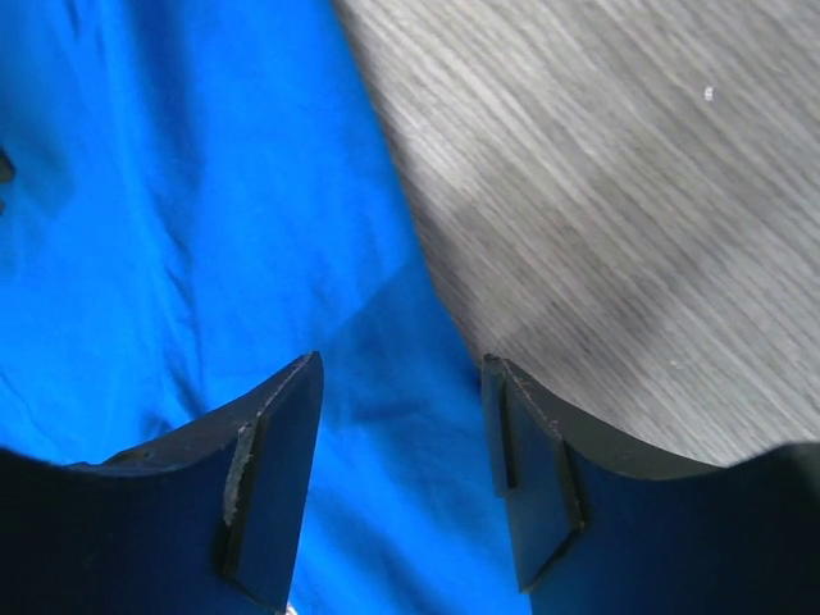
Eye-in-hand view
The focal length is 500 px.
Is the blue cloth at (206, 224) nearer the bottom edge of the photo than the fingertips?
no
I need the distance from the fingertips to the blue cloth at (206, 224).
about 8.5 cm
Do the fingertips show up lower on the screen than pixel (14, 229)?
yes
